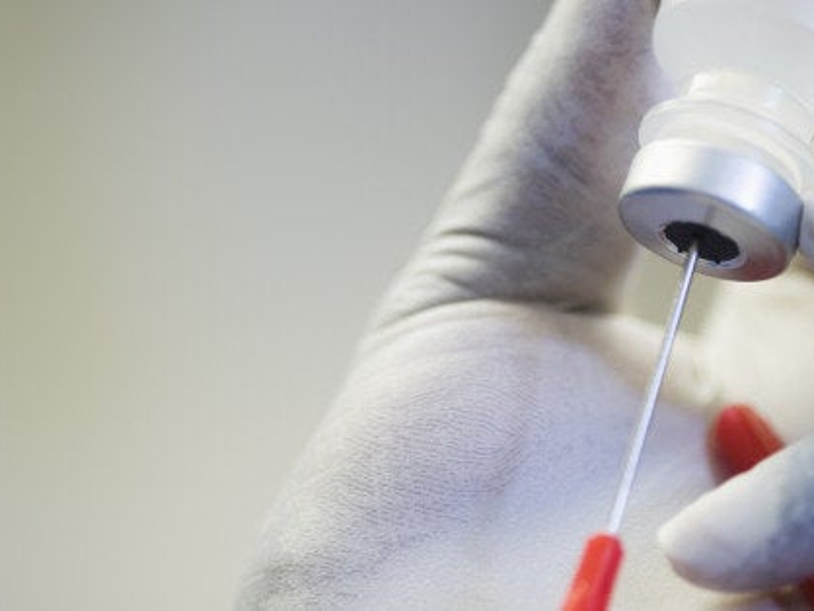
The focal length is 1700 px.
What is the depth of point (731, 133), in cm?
17.3
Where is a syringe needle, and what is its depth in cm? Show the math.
Pixel: (653, 392)
Edge pixels: (612, 532), (696, 246)
Size in pixels = sqrt((696 - 612)^2 + (532 - 246)^2) = 298 px
Actual size: about 3.1 cm
Depth = focal length * actual size / size in pixels = 1700 * 3.1 / 298 = 17.7 cm
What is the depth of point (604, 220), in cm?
21.3
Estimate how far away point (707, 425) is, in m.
0.207
